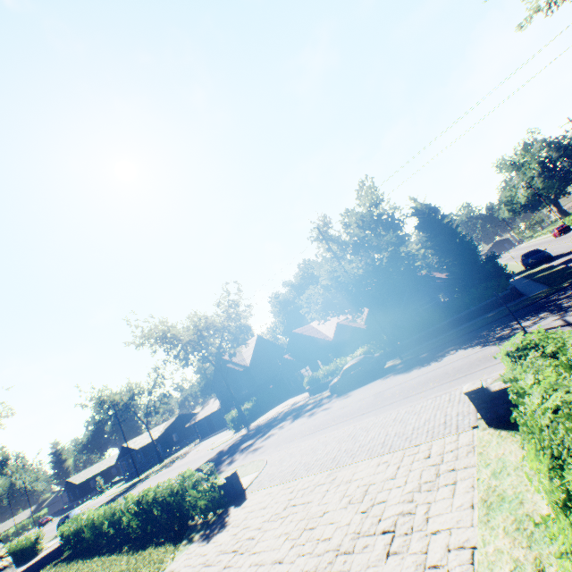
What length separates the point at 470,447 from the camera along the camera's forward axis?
6703 mm

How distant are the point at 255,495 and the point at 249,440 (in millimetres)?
13872

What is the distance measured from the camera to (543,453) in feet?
9.99

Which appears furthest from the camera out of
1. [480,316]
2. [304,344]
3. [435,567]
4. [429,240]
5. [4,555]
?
[304,344]

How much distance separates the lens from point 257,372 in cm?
4709

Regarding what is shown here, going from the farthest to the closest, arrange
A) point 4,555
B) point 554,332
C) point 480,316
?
point 480,316 > point 554,332 > point 4,555

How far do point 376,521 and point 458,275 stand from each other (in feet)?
73.4

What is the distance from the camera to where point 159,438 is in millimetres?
62344

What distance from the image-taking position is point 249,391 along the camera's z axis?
45.1m

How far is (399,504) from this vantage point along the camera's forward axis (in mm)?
6148

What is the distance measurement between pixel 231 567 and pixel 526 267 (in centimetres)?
3807

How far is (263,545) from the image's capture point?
7.55 m

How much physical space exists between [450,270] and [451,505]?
20.9 meters

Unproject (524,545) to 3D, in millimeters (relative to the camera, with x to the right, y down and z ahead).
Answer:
(3289, 3585, 3949)

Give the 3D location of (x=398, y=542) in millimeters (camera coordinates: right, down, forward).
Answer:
(2034, 4661, 5188)

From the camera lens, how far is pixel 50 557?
808 inches

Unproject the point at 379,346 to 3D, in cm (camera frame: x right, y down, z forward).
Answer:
(813, 525, 2489)

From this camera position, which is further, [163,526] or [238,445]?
[238,445]

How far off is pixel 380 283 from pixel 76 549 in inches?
1176

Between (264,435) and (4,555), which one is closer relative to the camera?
(4,555)

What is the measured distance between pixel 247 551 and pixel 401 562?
4891mm

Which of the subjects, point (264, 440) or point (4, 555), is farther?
point (264, 440)

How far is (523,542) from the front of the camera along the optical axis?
4.00 metres
